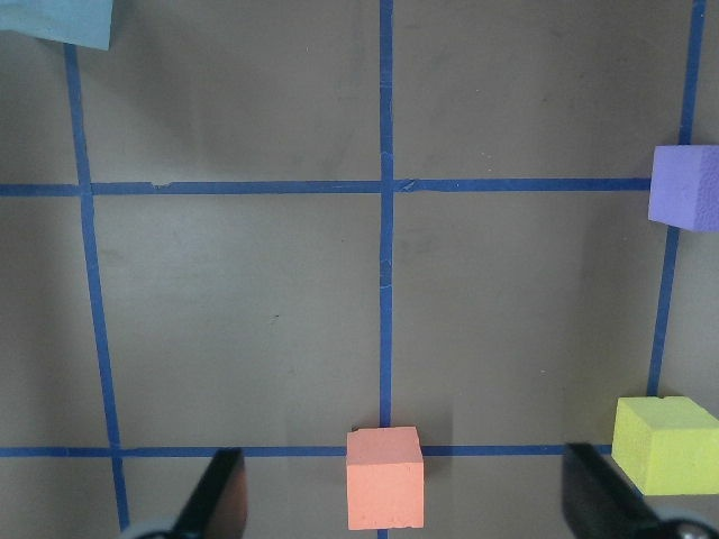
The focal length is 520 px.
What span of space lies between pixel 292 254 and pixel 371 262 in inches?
2.59

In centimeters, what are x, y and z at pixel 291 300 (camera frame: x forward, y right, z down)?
(44.4, -6.0, 2.6)

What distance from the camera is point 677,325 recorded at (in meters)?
0.45

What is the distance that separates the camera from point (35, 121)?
16.22 inches

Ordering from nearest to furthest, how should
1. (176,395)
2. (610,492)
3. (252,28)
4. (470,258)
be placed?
1. (610,492)
2. (252,28)
3. (470,258)
4. (176,395)

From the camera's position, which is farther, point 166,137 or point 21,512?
point 21,512

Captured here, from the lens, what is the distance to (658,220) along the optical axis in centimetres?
41.0

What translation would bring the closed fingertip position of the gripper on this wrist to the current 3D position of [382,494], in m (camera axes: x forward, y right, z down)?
(0.255, 0.005, 0.121)

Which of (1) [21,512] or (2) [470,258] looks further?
(1) [21,512]

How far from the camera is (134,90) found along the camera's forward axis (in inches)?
16.00

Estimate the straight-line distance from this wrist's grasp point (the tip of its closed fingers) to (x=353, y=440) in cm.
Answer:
30.1

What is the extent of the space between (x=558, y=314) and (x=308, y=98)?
0.28 meters

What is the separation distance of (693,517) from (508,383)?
0.23 m

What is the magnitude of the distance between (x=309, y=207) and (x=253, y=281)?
0.08 m

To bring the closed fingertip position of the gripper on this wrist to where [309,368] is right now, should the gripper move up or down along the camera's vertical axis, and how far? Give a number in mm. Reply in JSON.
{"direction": "down", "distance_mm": 29}

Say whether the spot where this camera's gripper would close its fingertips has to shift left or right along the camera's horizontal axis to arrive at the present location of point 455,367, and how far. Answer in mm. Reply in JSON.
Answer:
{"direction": "right", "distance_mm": 70}

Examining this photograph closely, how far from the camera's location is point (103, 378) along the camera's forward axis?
1.509 feet

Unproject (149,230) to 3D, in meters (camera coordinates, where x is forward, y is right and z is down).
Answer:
(0.431, -0.175, -0.032)

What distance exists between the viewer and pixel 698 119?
1.347 feet

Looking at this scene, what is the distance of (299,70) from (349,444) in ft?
1.01

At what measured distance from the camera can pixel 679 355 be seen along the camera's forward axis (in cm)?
45.4

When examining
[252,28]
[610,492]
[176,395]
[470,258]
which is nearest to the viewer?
[610,492]

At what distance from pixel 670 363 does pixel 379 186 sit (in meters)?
0.30

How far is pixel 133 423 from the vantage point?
1.541 feet

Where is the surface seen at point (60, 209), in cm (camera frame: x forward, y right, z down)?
(42.7, -24.7, -4.9)

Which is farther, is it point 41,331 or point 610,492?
point 41,331

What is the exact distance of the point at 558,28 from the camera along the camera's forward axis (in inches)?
15.58
